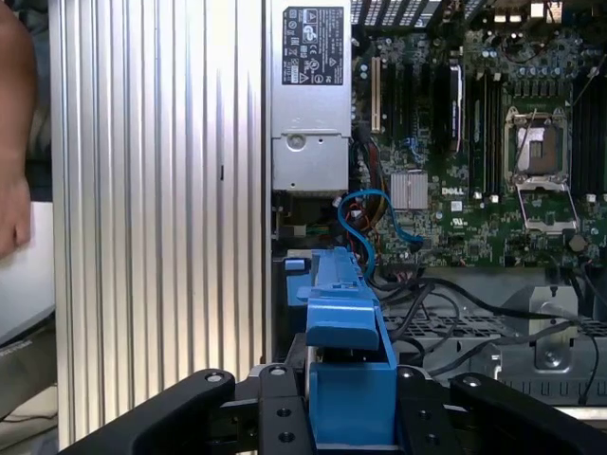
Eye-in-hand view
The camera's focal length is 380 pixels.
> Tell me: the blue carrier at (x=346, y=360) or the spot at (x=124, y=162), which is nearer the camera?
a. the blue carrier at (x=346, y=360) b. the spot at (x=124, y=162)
a
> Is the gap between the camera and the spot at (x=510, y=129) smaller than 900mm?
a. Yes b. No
a
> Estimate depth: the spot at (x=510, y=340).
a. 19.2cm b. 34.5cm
b
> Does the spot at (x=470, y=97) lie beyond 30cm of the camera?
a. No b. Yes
b
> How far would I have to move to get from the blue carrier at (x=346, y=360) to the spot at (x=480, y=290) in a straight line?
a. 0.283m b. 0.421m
b
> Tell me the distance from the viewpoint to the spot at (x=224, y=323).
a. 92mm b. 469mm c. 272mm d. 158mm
b
